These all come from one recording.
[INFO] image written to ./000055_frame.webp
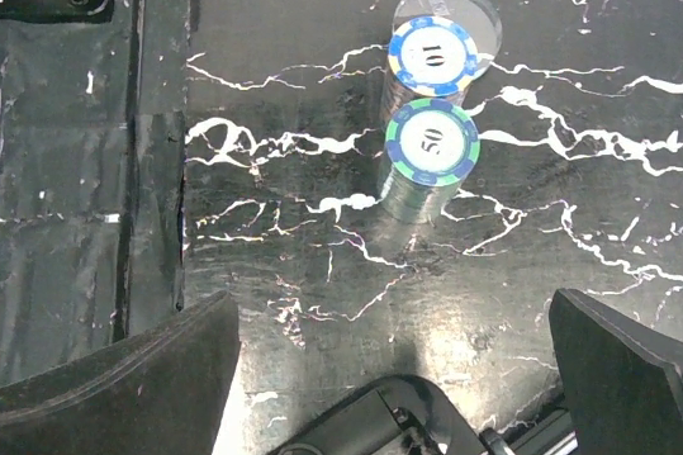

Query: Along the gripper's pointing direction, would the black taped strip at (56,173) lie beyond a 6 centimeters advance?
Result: yes
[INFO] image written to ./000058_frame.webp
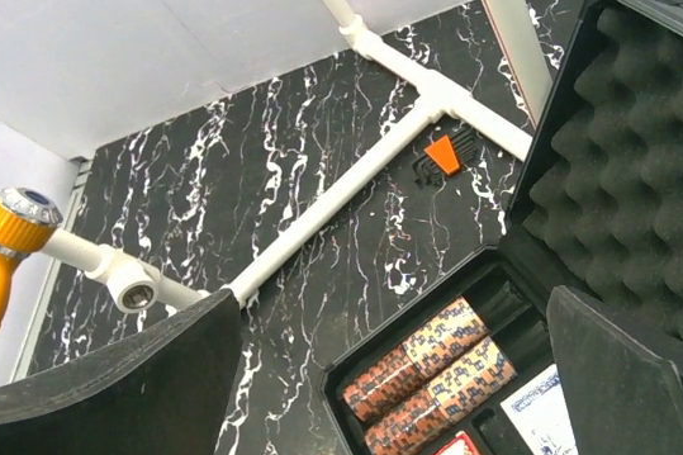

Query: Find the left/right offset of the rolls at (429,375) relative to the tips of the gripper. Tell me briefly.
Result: Close to 2.6 centimeters to the right.
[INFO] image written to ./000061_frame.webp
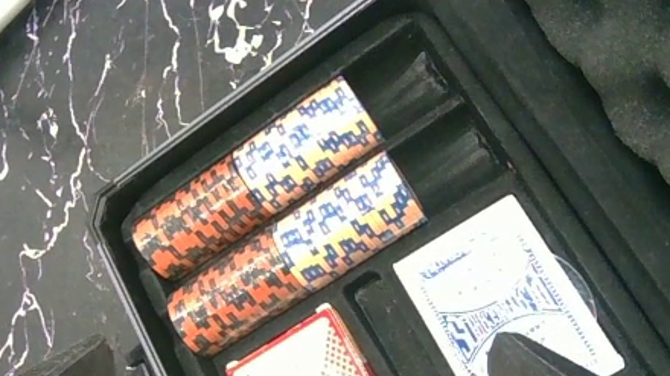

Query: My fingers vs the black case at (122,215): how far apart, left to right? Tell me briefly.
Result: About 9.8 centimeters to the left.
